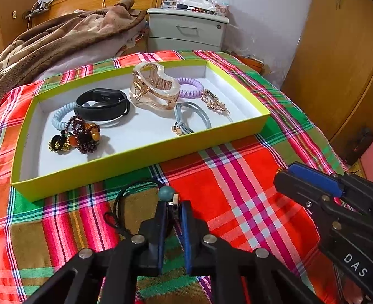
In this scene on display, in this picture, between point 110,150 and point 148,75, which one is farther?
point 148,75

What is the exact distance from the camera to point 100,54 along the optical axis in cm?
47.9

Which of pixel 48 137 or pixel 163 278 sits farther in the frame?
pixel 48 137

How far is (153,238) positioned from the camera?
0.077 meters

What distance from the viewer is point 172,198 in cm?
12.3

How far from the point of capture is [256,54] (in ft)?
3.560

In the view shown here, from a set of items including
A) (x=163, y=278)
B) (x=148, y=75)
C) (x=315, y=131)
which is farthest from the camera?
(x=315, y=131)

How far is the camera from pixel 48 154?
141 millimetres

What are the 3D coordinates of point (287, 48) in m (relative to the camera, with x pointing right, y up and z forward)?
(0.809, 0.816, 0.988)

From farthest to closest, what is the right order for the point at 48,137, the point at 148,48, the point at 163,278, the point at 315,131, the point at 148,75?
the point at 148,48 > the point at 315,131 > the point at 148,75 > the point at 48,137 > the point at 163,278

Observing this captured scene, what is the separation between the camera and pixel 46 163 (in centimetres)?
13.5

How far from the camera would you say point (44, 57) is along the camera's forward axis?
327mm

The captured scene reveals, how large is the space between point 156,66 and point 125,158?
0.145 metres

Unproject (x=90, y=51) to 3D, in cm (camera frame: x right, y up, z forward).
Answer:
(-31.3, 34.7, 44.0)

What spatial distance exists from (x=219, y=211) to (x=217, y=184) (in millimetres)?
25

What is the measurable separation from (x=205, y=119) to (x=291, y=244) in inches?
6.60

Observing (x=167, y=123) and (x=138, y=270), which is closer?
(x=138, y=270)

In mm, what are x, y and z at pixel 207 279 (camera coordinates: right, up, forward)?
(17, -92, 98)

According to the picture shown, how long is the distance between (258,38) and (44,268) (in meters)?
1.486

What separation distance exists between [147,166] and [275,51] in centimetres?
141.1

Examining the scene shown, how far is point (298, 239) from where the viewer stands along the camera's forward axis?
126mm

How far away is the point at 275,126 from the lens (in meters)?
0.223
